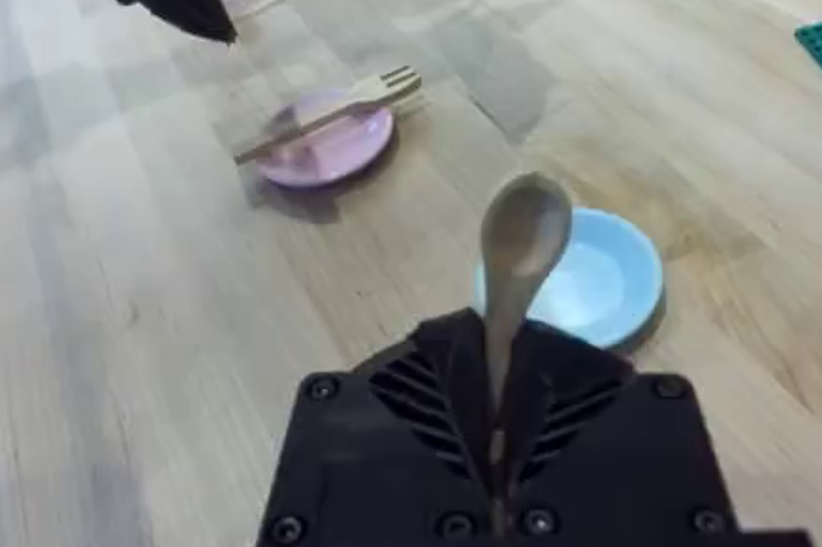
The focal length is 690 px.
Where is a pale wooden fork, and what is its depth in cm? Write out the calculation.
Pixel: (379, 91)
Edge pixels: (246, 145), (417, 73)
Apparent size = √((417 - 246)² + (145 - 73)²) = 186 px
Physical size ≈ 10.4 cm
Depth = focal length × physical size / apparent size = 690 × 10.4 / 186 = 38.6 cm
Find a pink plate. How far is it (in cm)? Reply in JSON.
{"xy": [320, 158], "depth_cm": 37.7}
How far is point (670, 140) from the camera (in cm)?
35.3
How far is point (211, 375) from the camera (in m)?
0.304
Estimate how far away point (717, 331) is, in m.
0.279
